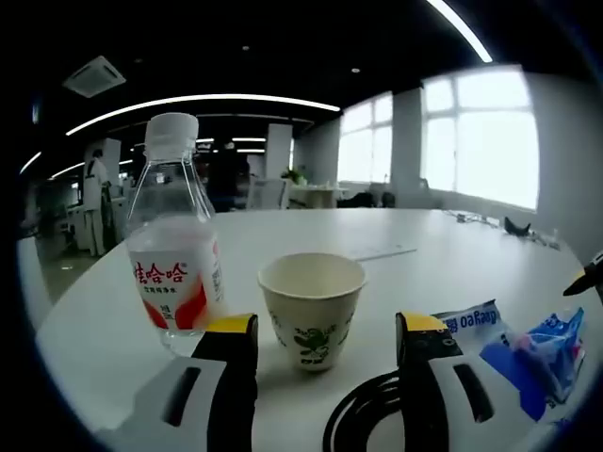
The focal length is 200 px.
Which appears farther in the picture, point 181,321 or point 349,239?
point 349,239

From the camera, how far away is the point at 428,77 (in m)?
2.025

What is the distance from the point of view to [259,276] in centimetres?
12.3

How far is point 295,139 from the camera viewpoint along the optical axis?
587.8 centimetres

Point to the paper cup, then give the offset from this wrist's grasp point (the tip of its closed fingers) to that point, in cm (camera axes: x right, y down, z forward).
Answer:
[311,309], offset (-0.3, -0.7, -2.0)

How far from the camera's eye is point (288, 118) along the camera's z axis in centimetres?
487.0

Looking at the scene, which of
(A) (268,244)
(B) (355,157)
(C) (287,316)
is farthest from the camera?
(B) (355,157)

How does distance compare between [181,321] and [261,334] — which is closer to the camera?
[181,321]

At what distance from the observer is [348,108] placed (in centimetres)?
399.3

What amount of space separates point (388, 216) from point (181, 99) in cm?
407.4

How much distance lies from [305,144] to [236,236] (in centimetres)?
595.3

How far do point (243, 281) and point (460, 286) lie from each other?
1.099 feet

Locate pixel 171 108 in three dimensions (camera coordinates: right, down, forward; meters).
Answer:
(-3.504, -2.846, 2.982)

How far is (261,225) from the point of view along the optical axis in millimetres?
583

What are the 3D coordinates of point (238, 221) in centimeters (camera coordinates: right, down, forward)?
(-27.2, -3.0, 62.0)

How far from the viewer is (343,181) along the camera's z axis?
4202mm

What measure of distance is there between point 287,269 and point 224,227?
0.471m

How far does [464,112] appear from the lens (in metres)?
1.719
